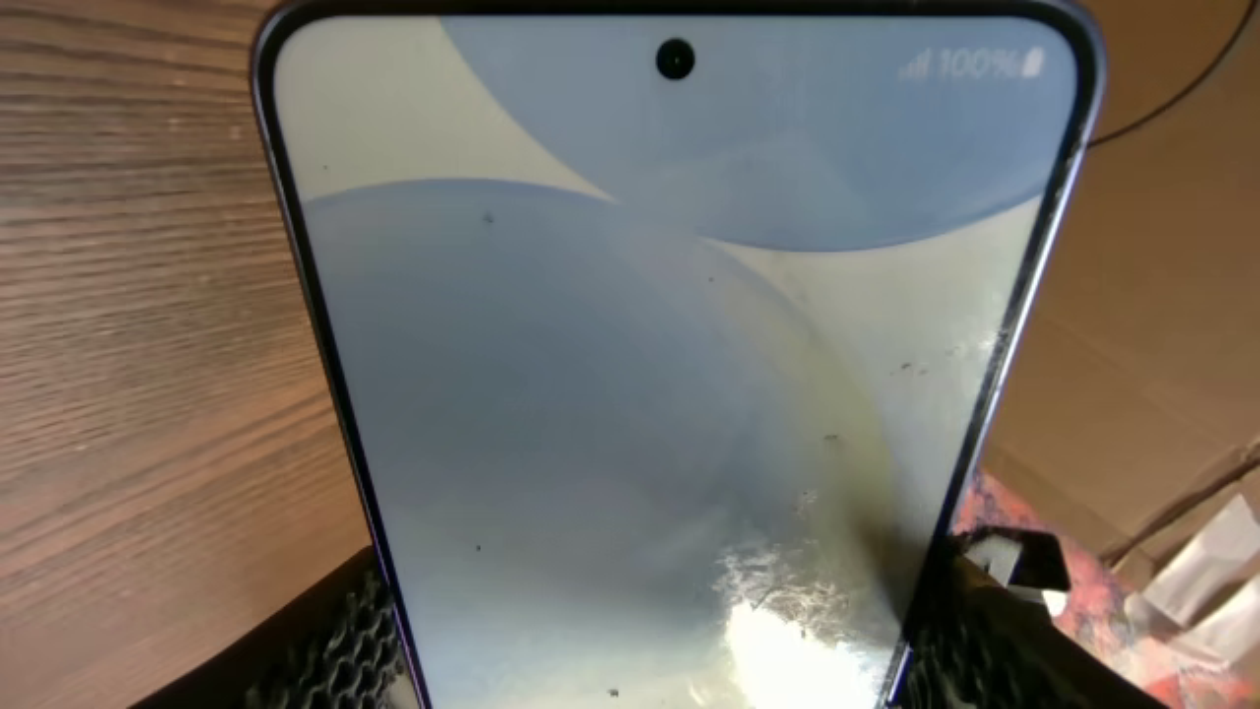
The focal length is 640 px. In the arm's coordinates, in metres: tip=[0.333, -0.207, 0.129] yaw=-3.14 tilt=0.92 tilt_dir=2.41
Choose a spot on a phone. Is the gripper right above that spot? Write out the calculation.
Phone: at (672, 217)
Where the gripper would land: (624, 582)
Gap right in the picture ≈ 0.018 m
Gap up in the picture ≈ 0.053 m
Picture right, in the arm's axes = (cos(yaw), sin(yaw)) = (cos(-3.14), sin(-3.14)) = (-1.000, -0.002)
Picture up, in the arm's axes = (-sin(yaw), cos(yaw)) = (0.002, -1.000)
Move = gap right × picture right + gap up × picture up = 0.018 × (-1.000, -0.002) + 0.053 × (0.002, -1.000) = (-0.018, -0.053) m
New position = tip + move = (0.333, -0.207) + (-0.018, -0.053) = (0.315, -0.260) m
Length of the move = √((-0.018)² + (-0.053)²) = 0.056 m
Lined up (within 0.02 m)? 0.056 ≥ 0.02, so no
